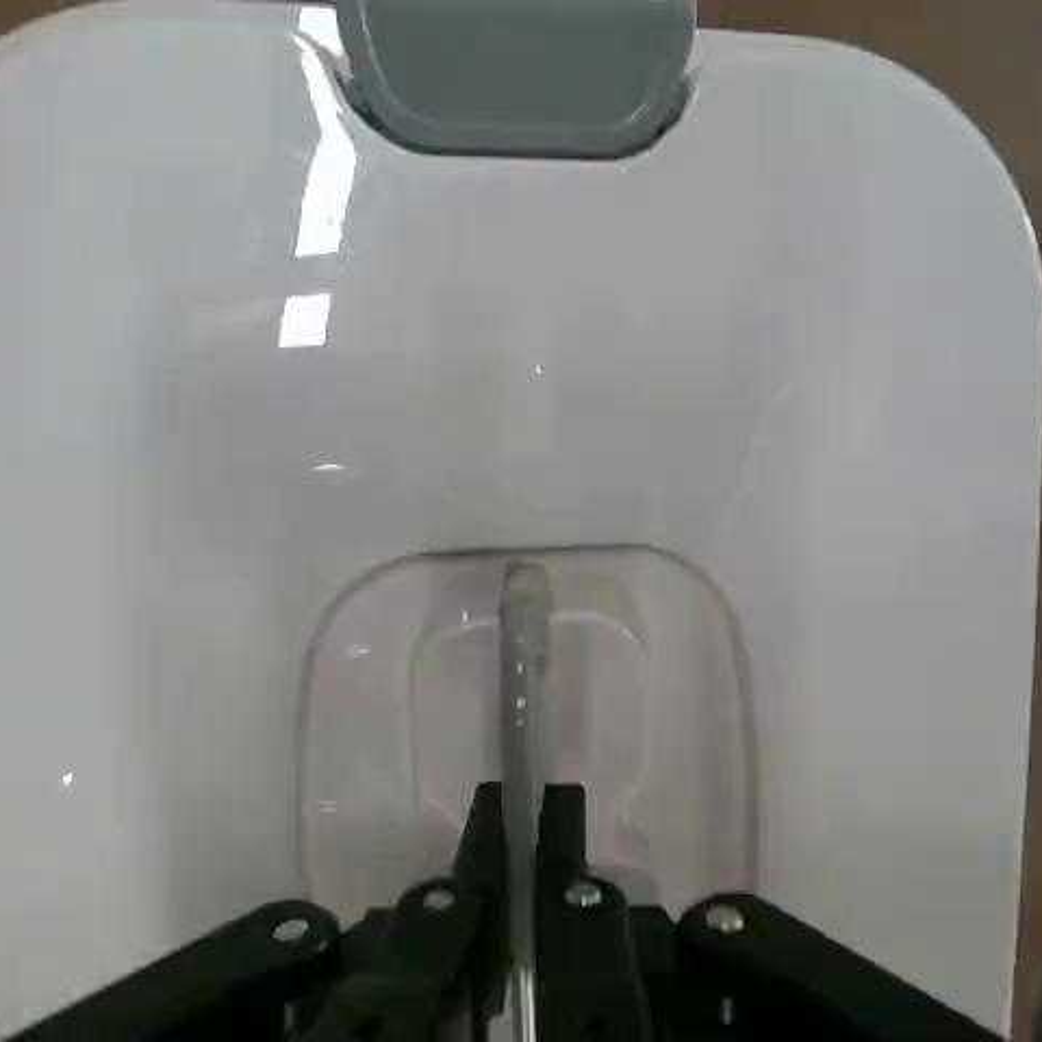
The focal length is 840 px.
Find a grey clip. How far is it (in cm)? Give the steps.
Position in the image: (485, 77)
Endpoints: (352, 79), (682, 79)
Span in the image = 682 - 352 = 330 px
Actual span ~ 5.9 cm
Distance from the camera = focal length * actual span / span in the image = 840 * 5.9 / 330 = 15.0 cm
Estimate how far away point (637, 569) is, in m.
0.167
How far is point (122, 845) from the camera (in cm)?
15.4
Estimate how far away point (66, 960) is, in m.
0.156
